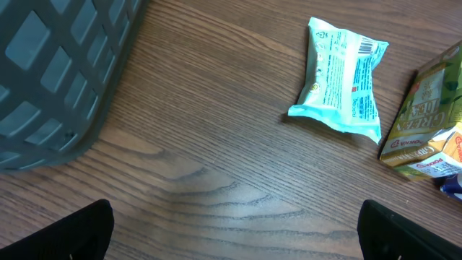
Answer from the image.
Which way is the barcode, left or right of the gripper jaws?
right

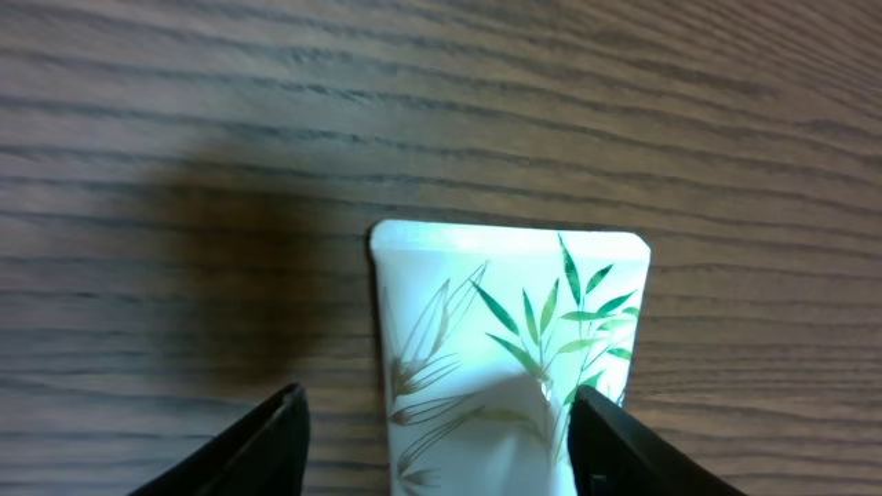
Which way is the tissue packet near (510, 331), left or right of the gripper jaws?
right

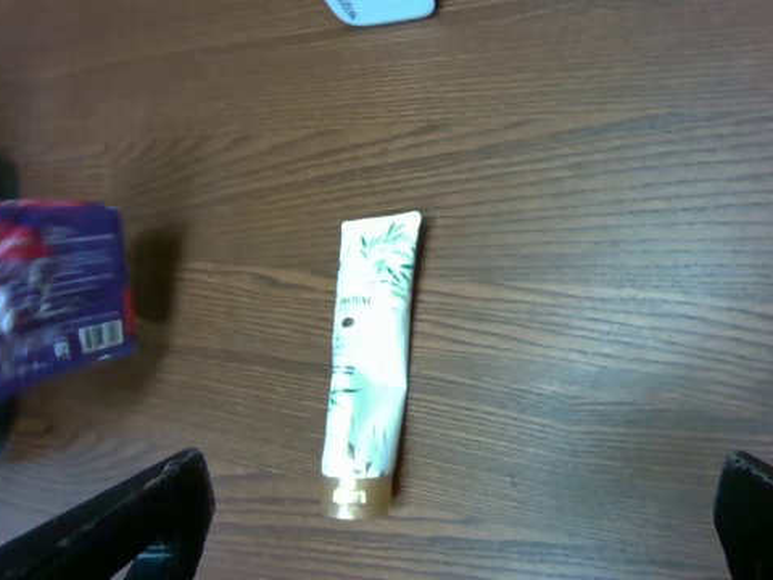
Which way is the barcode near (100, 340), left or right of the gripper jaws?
left

